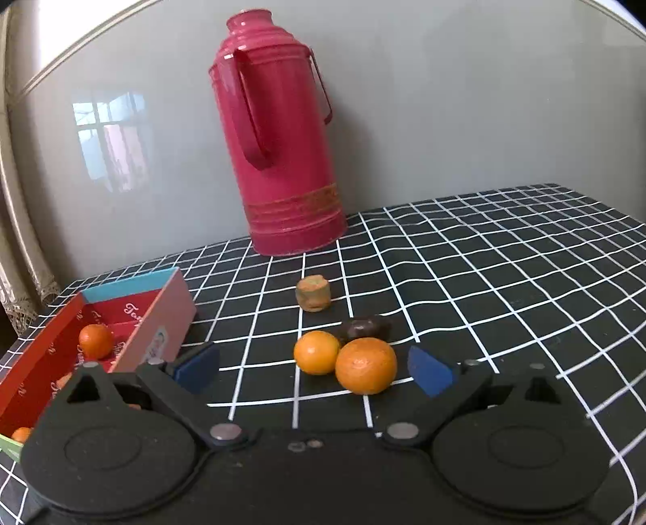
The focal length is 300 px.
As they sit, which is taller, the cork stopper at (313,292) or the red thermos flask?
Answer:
the red thermos flask
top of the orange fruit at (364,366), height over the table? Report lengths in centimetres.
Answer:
3.2 centimeters
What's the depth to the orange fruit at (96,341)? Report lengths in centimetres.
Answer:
24.5 centimeters
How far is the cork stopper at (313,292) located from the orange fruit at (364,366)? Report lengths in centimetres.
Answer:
11.4 centimeters
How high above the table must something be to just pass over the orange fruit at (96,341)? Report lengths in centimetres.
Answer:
4.1 centimeters
